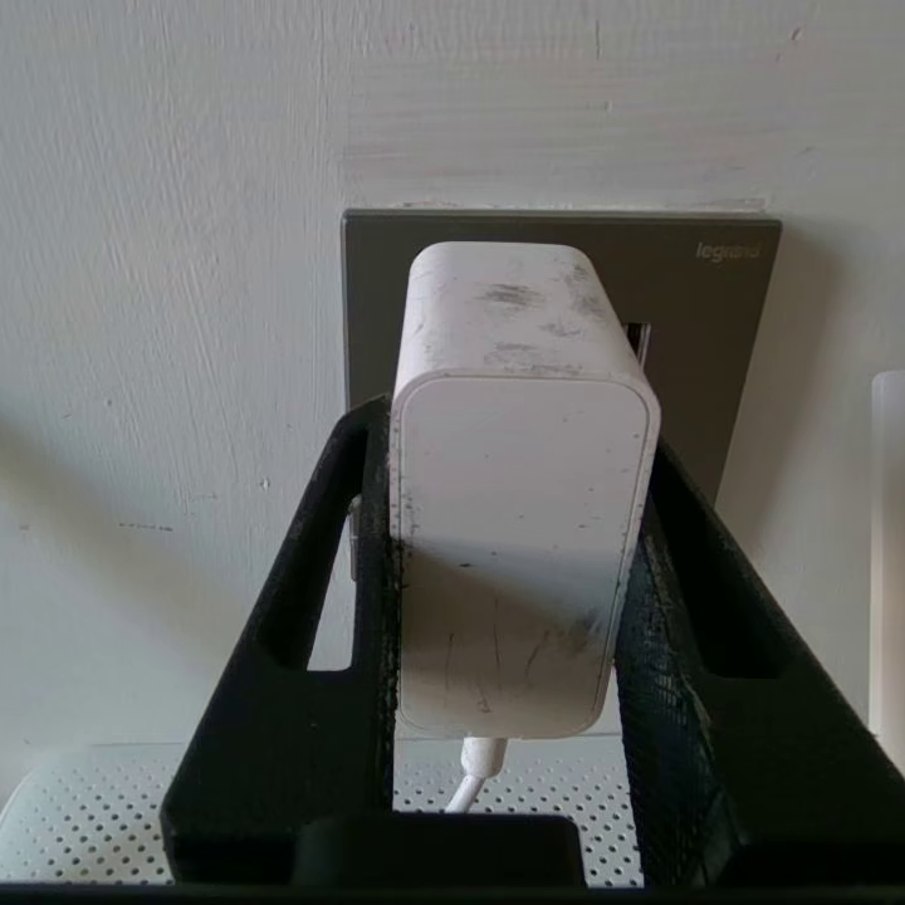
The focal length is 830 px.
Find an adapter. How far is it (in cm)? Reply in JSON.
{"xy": [518, 503], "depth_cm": 9.9}
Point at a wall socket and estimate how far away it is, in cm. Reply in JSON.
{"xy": [713, 340], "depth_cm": 17.5}
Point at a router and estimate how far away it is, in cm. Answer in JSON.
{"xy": [84, 817], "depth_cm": 22.7}
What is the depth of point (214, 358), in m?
0.184
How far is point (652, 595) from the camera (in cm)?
9.5
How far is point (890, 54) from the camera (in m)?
0.157
